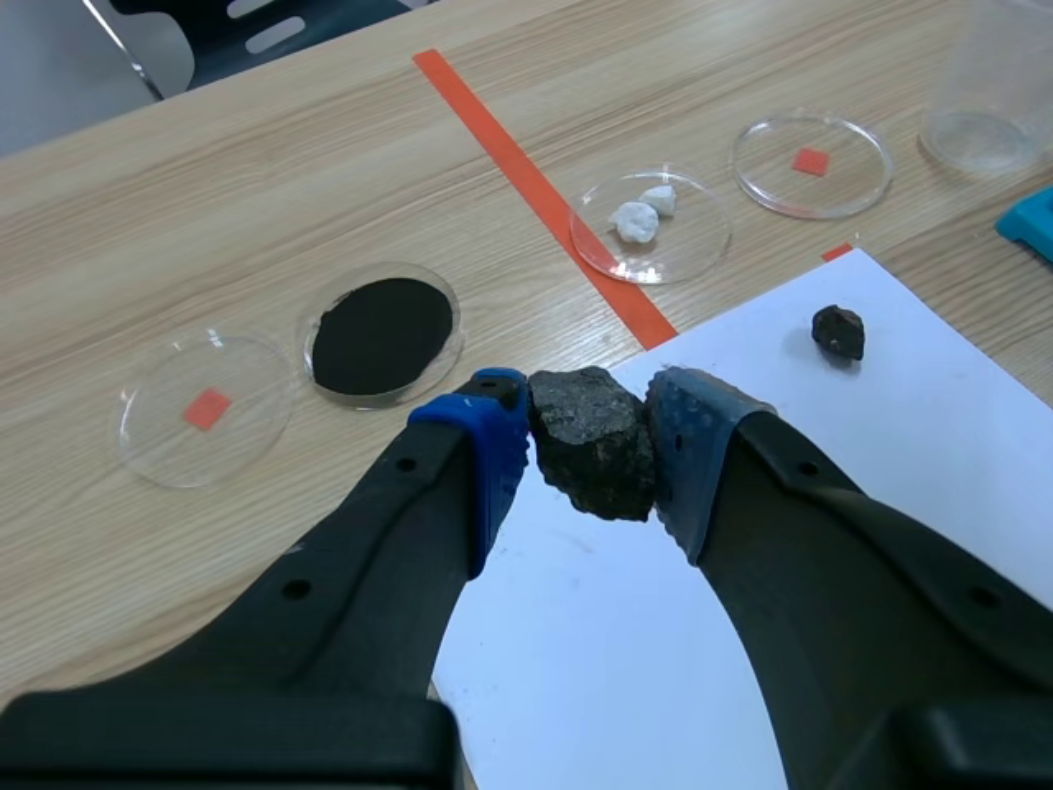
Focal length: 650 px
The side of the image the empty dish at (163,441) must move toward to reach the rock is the right.
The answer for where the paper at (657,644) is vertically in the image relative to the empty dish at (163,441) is down.
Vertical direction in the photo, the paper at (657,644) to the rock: up.
